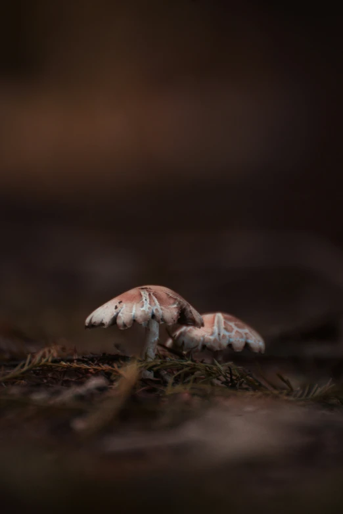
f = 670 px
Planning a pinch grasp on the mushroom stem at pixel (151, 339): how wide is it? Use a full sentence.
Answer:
The estimated width of the mushroom stem at pixel (151, 339) is 6 millimetres.
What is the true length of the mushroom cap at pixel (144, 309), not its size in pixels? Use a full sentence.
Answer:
The maximum extent of the mushroom cap at pixel (144, 309) is roughly 44 millimetres.
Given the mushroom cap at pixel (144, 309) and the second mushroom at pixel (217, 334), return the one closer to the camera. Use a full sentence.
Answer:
Out of the mushroom cap at pixel (144, 309) and the second mushroom at pixel (217, 334), closest to the camera is the mushroom cap.
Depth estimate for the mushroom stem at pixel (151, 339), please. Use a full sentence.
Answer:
From the viewpoint of this photo, the mushroom stem at pixel (151, 339) is 298 millimetres away.
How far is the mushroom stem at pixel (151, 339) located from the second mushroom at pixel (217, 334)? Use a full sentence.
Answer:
The real-world distance between the mushroom stem at pixel (151, 339) and the second mushroom at pixel (217, 334) is approximately 37 millimetres.
